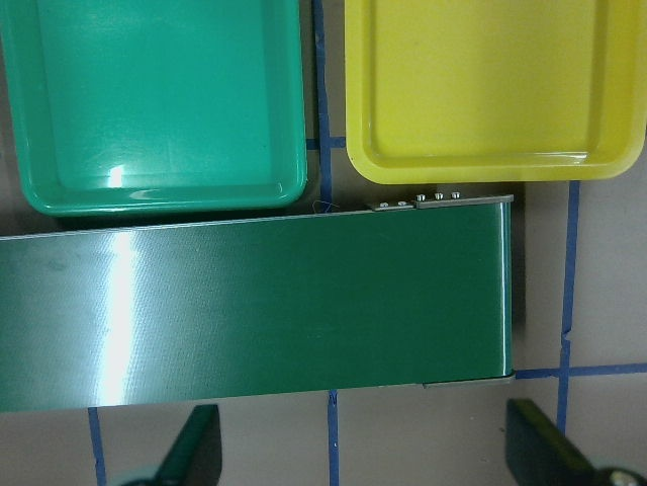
When point (240,223) and point (314,155) are compared by distance to the camera, the closer is point (240,223).
In camera coordinates, point (240,244) has a depth of 15.1 in.
The vector from point (314,155) to point (174,393) has a length of 9.6 in.
A string stretched from point (240,223) to point (127,16) would measure 8.4 in.
Point (127,16) appears at a camera distance of 16.2 in.
Point (48,337) has a depth from the camera of 15.3 in.
The straight-line distance between point (526,383) and point (48,337) is 17.7 in.
